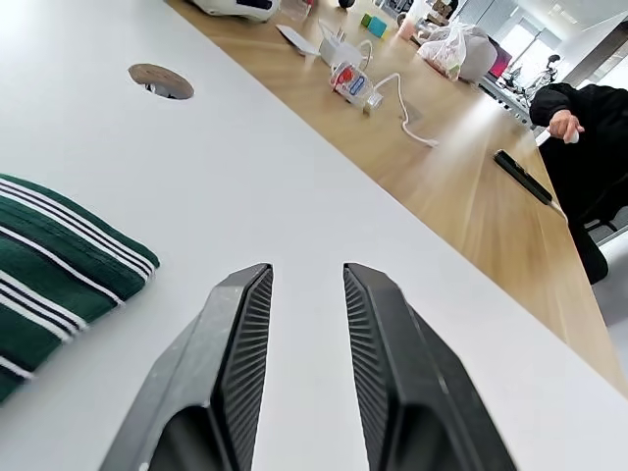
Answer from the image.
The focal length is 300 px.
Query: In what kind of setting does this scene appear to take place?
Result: An indoor workspace with desks
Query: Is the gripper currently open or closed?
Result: The gripper is open.
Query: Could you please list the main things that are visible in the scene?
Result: Striped green fabric, small bottle, white cable, plastic bag, desks, a person, gripper fingers
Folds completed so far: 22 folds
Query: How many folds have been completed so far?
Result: A total of 22 folds have been completed so far.
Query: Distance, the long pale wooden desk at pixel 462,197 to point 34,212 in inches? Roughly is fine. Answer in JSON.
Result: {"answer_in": 18}
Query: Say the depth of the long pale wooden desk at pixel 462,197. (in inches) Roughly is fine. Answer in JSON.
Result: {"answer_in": 17}
